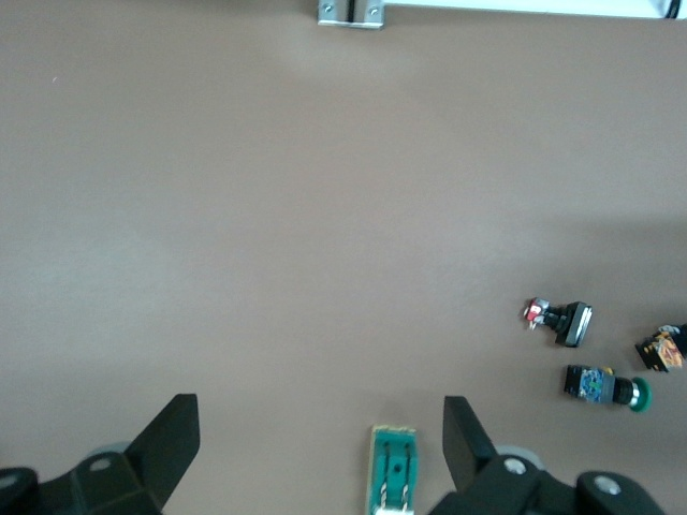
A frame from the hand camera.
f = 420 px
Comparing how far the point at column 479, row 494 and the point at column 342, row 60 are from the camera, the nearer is the point at column 479, row 494.
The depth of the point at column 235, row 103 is 0.509 metres.
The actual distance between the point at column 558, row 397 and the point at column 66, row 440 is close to 0.555 metres.
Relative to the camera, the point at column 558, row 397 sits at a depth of 0.481 metres.
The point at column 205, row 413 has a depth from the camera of 0.460 metres.
